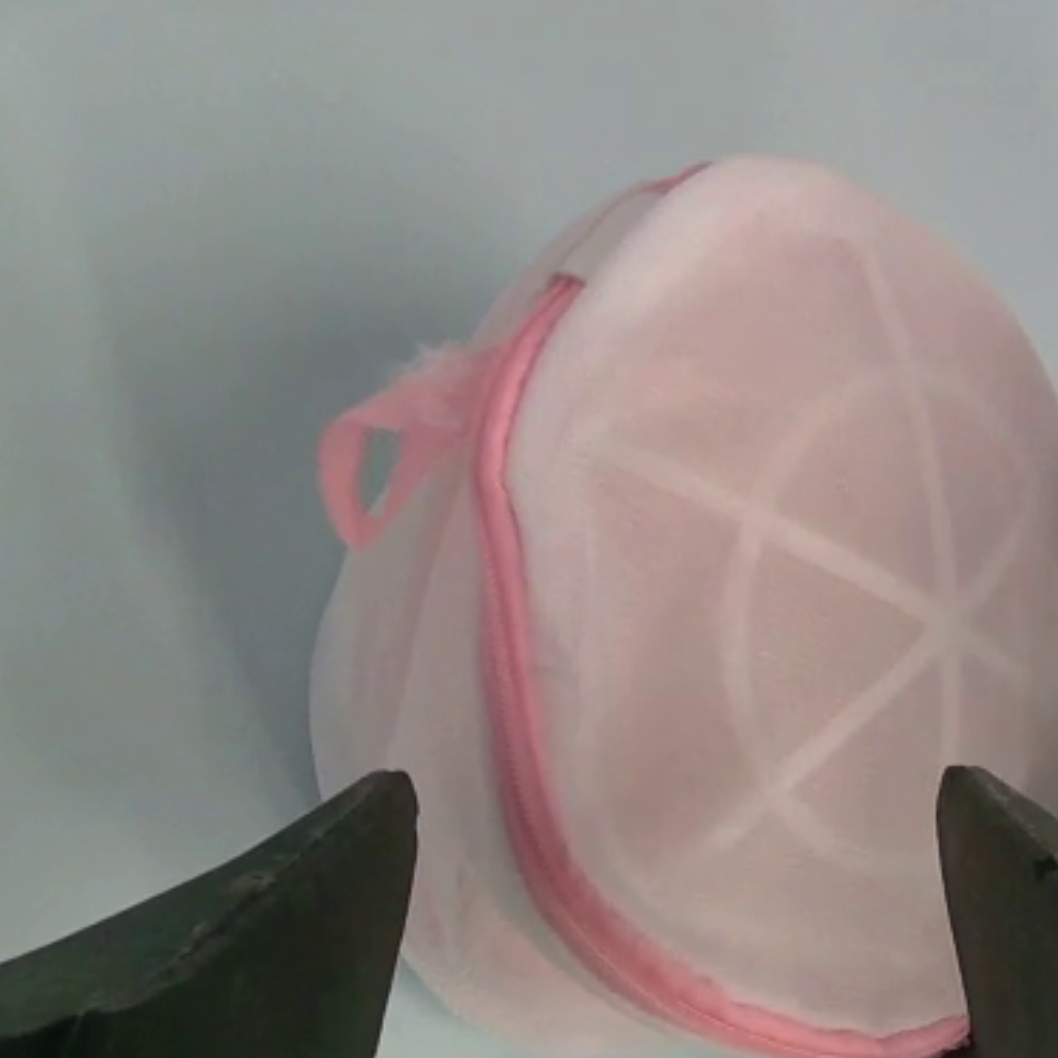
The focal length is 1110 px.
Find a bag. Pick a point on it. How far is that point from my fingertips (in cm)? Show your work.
Where the fingertips would meet: at (673, 793), depth ≈ 14.9 cm
Bag: at (719, 560), depth ≈ 16.8 cm
Forward = object depth - fingertip depth = 16.8 - 14.9 = 1.9 cm
Right of the fingertips ≈ 0.7 cm
Down from the fingertips ≈ -3.3 cm
Straight-line distance = √(forward² + right² + down²) = √(1.9² + 0.7² + (-3.3)²) = 3.9 cm
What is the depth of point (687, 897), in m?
0.166
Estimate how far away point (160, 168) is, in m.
0.236
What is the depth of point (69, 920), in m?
0.213
